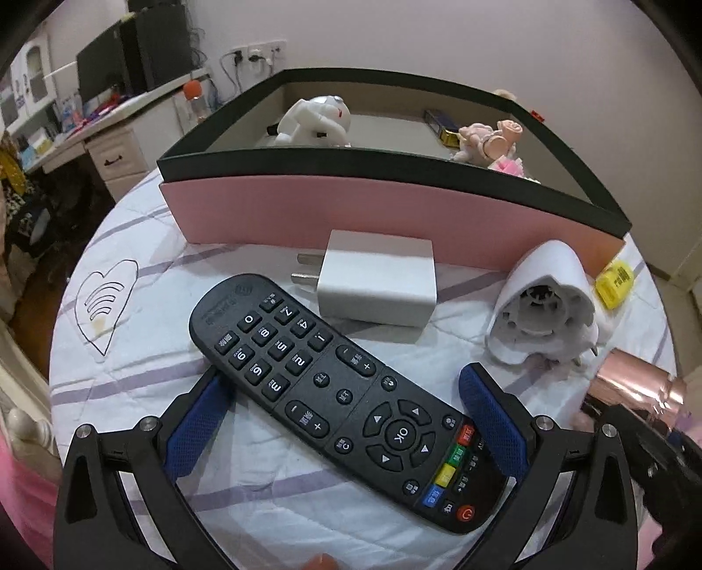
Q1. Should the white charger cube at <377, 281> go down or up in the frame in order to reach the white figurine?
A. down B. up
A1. B

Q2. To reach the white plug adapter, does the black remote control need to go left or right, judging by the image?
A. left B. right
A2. B

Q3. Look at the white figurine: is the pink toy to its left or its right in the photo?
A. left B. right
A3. B

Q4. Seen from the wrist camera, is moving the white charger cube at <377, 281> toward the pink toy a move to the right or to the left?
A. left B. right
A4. B

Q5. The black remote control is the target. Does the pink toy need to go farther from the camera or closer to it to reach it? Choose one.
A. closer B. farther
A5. A

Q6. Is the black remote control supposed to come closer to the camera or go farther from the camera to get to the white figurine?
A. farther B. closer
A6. A

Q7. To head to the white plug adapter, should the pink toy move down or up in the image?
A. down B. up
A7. A

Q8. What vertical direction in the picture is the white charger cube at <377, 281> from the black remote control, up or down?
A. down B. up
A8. B

